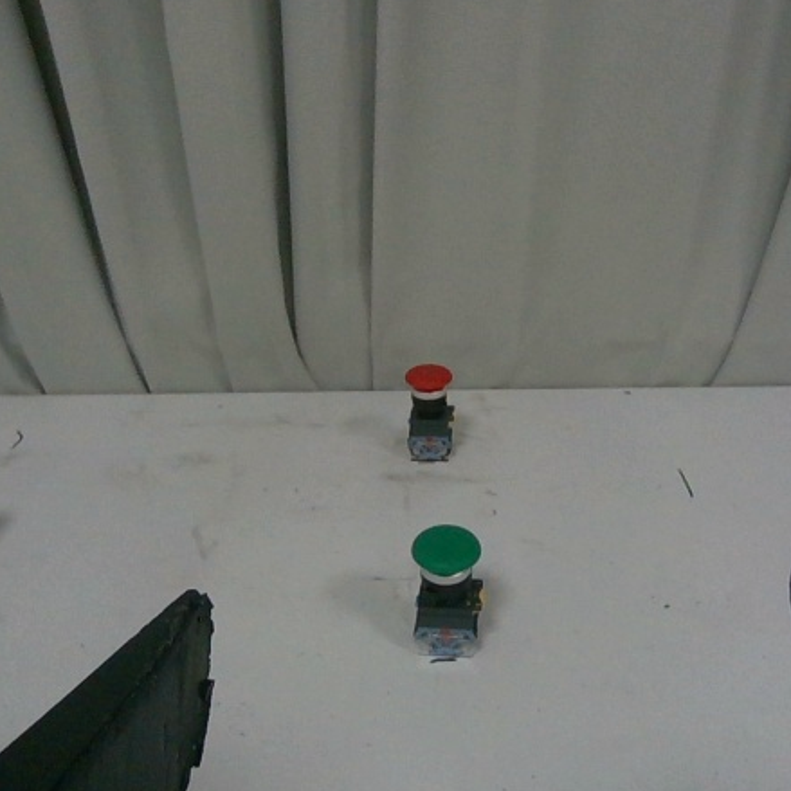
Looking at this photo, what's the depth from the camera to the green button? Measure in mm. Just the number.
395
